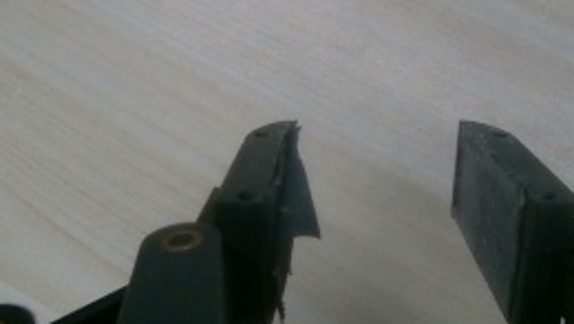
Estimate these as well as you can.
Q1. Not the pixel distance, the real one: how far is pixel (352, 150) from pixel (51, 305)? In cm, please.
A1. I get 10.6 centimetres.

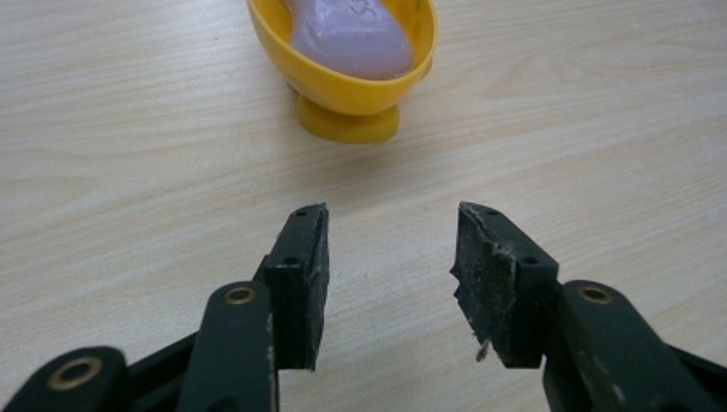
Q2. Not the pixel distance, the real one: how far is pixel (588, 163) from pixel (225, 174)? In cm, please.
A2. I get 18.2 centimetres.

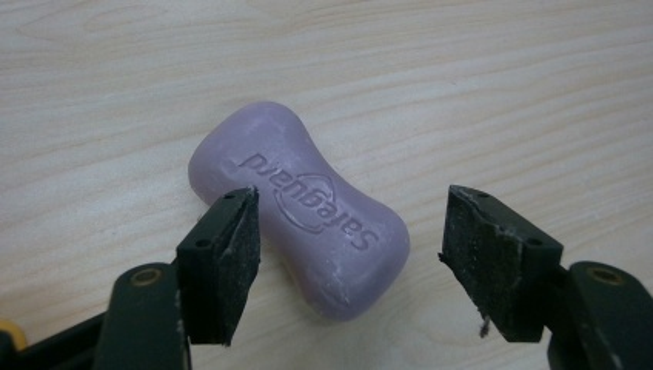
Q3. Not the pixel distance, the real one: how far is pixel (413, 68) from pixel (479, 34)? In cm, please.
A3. I get 5.2 centimetres.

